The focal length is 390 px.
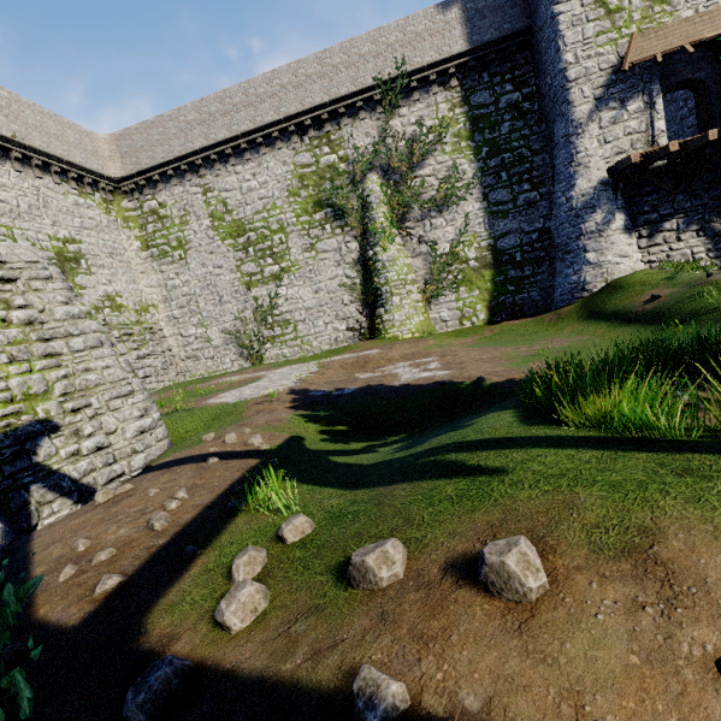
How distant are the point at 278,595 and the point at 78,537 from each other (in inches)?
142

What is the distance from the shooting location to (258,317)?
24.2 m

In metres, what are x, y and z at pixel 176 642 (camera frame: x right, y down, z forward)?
(-1.16, 1.77, 2.38)

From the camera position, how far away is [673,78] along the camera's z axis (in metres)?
17.2

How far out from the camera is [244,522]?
13.0ft

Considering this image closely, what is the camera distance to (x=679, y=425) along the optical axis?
10.2 ft

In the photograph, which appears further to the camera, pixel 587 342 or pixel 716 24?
pixel 716 24

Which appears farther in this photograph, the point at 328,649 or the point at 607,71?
the point at 607,71

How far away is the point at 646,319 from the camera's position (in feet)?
41.3

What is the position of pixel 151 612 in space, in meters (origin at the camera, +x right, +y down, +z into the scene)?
(-1.54, 1.85, 2.78)

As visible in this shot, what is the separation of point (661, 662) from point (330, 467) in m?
4.65

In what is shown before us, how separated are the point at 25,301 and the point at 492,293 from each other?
66.0ft

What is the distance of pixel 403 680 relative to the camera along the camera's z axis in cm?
155

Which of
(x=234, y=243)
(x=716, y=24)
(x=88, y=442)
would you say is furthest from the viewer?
(x=234, y=243)

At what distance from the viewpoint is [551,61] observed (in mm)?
17886

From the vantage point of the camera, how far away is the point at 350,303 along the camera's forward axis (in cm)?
2325

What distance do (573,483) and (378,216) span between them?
2109cm

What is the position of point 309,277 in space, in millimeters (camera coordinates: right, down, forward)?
(-3049, -5015, 23409)

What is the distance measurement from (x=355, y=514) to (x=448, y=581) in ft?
4.75

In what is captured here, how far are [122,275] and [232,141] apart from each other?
10.3 meters

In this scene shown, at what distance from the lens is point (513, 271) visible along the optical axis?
70.5 feet

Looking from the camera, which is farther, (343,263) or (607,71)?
(343,263)

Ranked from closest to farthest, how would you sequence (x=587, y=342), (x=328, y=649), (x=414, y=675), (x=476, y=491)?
(x=414, y=675) → (x=328, y=649) → (x=476, y=491) → (x=587, y=342)
